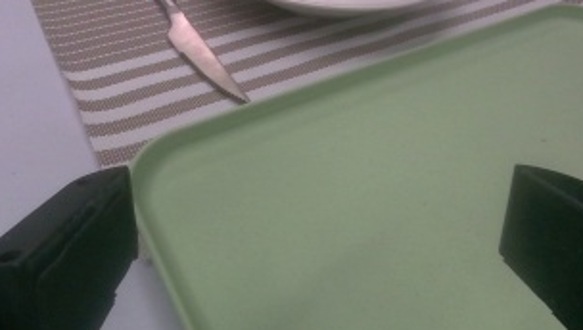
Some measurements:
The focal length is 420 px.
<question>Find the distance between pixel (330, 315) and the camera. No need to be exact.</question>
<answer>roughly 16 cm</answer>
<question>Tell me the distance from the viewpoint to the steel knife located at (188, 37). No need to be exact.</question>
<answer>roughly 28 cm</answer>
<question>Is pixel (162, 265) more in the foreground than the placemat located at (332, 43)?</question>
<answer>yes</answer>
